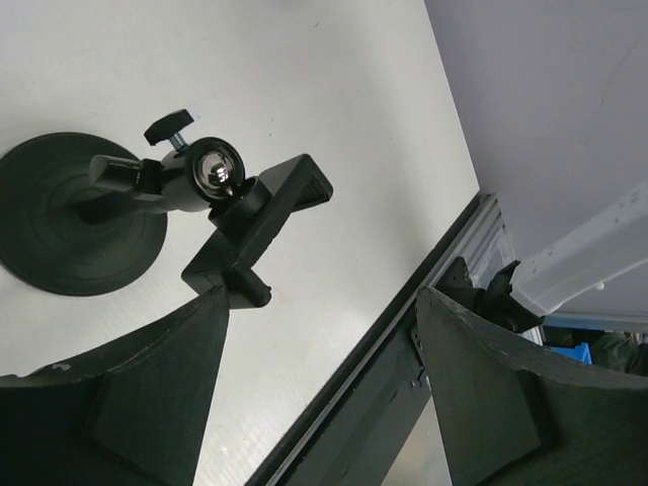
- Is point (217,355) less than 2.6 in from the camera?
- no
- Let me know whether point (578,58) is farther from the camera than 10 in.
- yes
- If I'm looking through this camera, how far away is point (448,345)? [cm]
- 11.2 cm
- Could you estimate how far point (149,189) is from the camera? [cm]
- 16.8 cm
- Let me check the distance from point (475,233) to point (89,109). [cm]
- 63.1 cm
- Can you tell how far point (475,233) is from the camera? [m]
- 0.725 m
